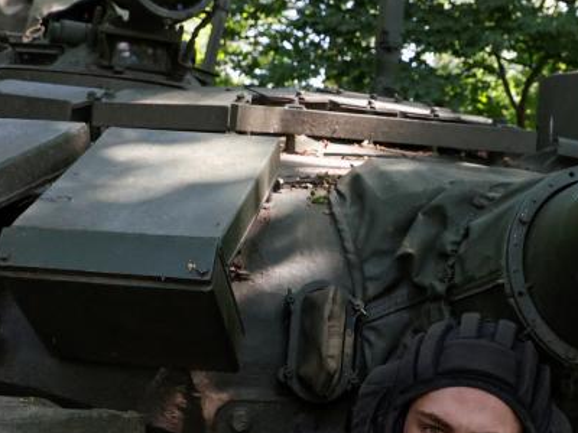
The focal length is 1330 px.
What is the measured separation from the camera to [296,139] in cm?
525

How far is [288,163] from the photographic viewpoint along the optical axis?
5.06m

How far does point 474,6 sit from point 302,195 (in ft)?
30.7

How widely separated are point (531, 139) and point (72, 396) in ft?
7.70

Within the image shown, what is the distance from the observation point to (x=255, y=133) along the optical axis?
16.8ft

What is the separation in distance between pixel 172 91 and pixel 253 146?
1128 mm

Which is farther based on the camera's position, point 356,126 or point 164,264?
point 356,126

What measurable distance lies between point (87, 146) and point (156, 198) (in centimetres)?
81

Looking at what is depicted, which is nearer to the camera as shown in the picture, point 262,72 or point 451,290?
point 451,290

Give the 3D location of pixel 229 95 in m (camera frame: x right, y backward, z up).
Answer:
(-0.24, -5.42, 0.49)

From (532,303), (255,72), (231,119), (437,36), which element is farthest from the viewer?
(255,72)

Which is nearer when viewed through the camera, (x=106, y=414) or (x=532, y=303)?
(x=106, y=414)

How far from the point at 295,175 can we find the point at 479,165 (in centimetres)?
83

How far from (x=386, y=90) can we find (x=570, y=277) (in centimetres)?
370

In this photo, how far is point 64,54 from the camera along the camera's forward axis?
6.67 metres

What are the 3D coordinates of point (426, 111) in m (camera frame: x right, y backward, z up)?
(0.59, -5.64, 0.45)

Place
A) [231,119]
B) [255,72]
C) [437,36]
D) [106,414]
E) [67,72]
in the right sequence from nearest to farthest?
[106,414], [231,119], [67,72], [437,36], [255,72]

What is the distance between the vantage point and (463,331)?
342cm

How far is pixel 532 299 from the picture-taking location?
375 centimetres

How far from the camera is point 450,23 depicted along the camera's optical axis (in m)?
13.6

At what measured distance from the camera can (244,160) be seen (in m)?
4.39

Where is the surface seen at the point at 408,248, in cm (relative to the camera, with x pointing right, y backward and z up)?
(39, -431, -11)

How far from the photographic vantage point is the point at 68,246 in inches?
144
